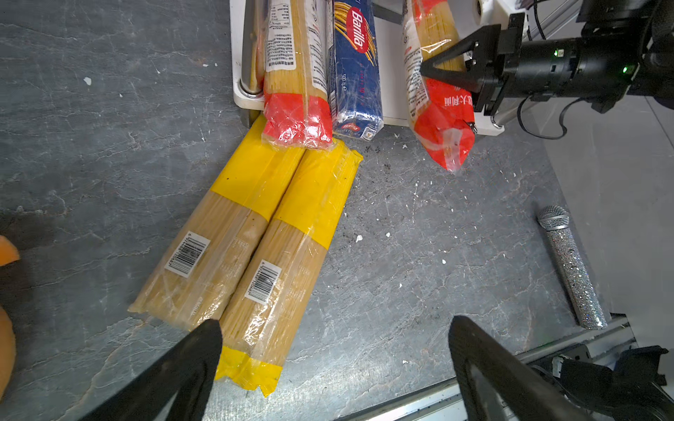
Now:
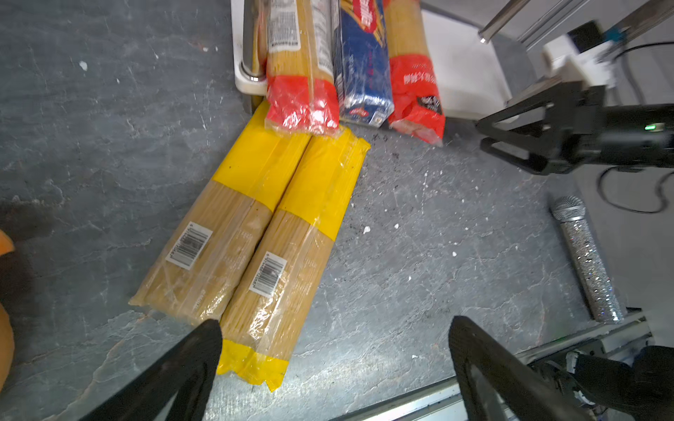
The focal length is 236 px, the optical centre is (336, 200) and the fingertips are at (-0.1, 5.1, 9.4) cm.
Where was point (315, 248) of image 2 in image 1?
[309, 256]
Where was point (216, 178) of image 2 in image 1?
[214, 188]
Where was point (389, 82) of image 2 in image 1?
[380, 100]
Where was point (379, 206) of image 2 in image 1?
[371, 215]
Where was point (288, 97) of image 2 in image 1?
[283, 113]
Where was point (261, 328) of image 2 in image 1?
[256, 334]
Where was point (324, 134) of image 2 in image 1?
[318, 148]
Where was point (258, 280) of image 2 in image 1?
[253, 287]
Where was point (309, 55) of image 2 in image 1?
[304, 74]
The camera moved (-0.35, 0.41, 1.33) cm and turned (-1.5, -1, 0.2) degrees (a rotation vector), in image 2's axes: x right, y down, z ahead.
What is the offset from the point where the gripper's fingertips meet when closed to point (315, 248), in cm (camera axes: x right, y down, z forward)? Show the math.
Match in image 1: (309, 256)
Lens distortion: small
With the camera's turn undone = (309, 256) rotated by (1.5, 1, -0.2) degrees = (313, 250)
Parallax in x = 313 − 315 = -2 px, too small to triangulate
Depth ≈ 27.6 cm
Right of the camera ≈ -2.4 cm
Down from the camera ≈ 5.3 cm
Offset = (right, down, depth) − fingertips = (-2.4, 5.3, 27.6) − (-0.1, 5.1, 9.4) = (-2.3, 0.2, 18.2) cm
Would closing now pinch that exact spot? no
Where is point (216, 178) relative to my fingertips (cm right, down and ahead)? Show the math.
Match in image 1: (214, 188)
Lens distortion: small
With the camera's turn undone = (214, 188) rotated by (1.5, 1, -0.2) degrees = (219, 182)
Parallax in y = 182 − 178 = 4 px, too small to triangulate
Depth ≈ 25.5 cm
Right of the camera = (x − centre x) × depth / focal length = (216 − 336) × 25.5 / 236 = -13.0 cm
Down from the camera = (y − centre y) × depth / focal length = (178 − 200) × 25.5 / 236 = -2.4 cm
Offset = (right, down, depth) − fingertips = (-13.0, -2.4, 25.5) − (-0.1, 5.1, 9.4) = (-12.9, -7.5, 16.1) cm
Would closing now pinch that exact spot? no
